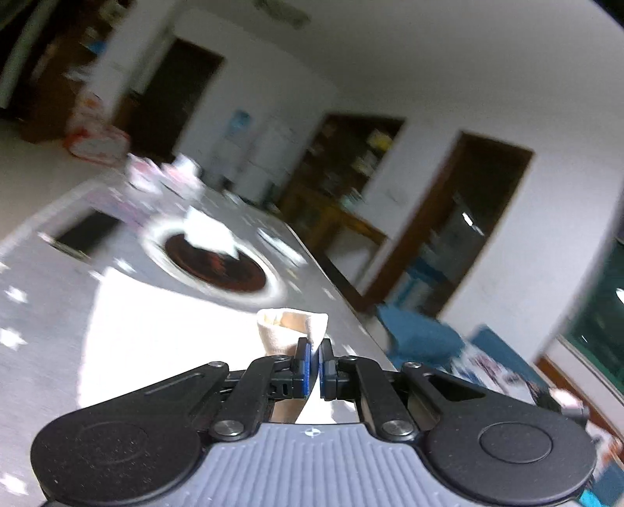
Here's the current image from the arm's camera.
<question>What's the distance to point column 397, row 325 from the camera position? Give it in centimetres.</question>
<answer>137.0 cm</answer>
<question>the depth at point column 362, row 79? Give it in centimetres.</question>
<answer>380.5 cm</answer>
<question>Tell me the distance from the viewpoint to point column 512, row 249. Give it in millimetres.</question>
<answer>1698 mm</answer>
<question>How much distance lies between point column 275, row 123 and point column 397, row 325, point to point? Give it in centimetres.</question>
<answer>399.6 cm</answer>
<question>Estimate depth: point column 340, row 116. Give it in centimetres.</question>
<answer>436.1 cm</answer>
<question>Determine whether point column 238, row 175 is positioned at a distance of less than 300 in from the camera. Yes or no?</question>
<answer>yes</answer>
